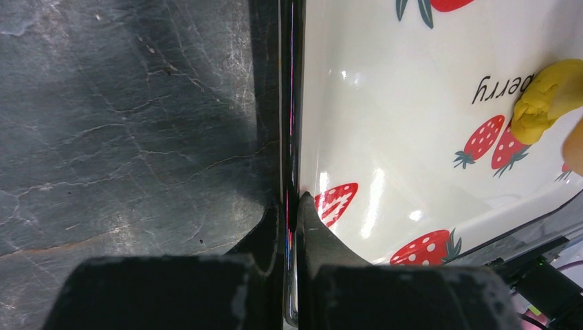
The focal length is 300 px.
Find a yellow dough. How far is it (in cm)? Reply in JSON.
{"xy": [551, 97], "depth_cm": 17.8}
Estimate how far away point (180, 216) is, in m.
0.131
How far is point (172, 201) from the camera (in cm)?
12.4
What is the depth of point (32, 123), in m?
0.089
